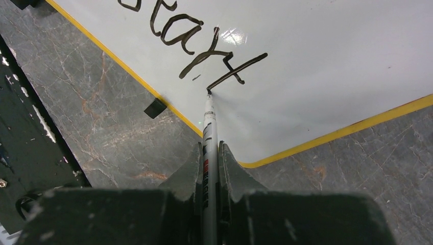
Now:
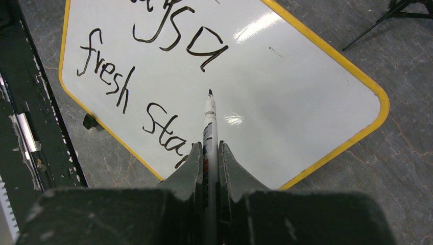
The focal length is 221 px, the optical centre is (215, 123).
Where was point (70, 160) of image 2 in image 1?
[5, 62]
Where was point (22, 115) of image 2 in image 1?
out of view
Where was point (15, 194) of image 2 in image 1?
out of view
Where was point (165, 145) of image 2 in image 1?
[160, 35]
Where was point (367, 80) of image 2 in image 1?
out of view
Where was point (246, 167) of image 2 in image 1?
[321, 77]
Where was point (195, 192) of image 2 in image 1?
on the gripper
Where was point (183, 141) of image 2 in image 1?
[196, 25]
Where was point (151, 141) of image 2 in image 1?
[134, 28]
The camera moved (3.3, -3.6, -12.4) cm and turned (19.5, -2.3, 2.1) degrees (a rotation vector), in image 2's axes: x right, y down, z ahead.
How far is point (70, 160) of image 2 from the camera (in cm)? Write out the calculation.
Same point in image 1: (5, 62)
Lens distortion: small
With the camera's turn undone = (5, 62) rotated by (-19.5, 2.3, -2.1) degrees = (26, 147)
Shift in x = 26 - 70 = -44 px
Pixels from centre = 26 - 215 = -189 px
Depth = (focal length * move right - pixels from centre * move ahead) / shift = (221 * 3.3 - (-189) * (-12.4)) / (-44) = (729.3 - 2343.6) / (-44) = -1614.3 / (-44) = 36.7 cm
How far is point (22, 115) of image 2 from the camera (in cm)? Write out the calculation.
Same point in image 1: out of view, so can't triangulate
Depth ≈ 37.2 cm
